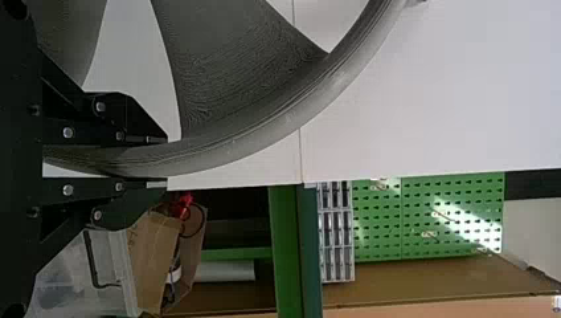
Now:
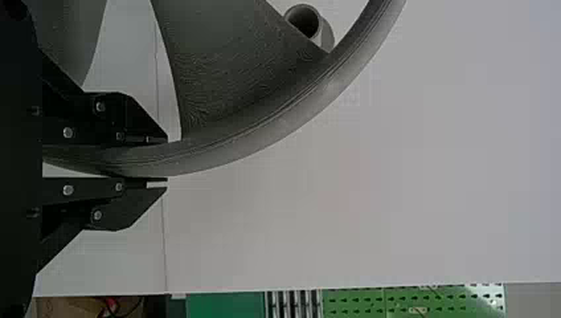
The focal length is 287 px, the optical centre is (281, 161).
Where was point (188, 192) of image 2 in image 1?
hidden
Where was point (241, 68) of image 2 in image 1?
moved
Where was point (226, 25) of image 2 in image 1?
moved
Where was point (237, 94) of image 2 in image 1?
moved
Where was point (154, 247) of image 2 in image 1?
[291, 145]
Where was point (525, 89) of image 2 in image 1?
out of view
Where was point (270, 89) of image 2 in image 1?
moved
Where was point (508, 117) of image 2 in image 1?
out of view
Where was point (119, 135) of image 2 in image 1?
on the gripper
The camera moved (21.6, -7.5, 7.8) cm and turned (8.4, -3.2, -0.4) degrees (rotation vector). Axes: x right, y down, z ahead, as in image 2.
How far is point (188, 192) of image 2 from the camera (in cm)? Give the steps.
Match in image 1: hidden, so can't triangulate
Depth ≈ 38.4 cm
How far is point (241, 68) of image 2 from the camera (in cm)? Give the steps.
Match in image 1: it moved, so can't triangulate
Depth ≈ 14.3 cm
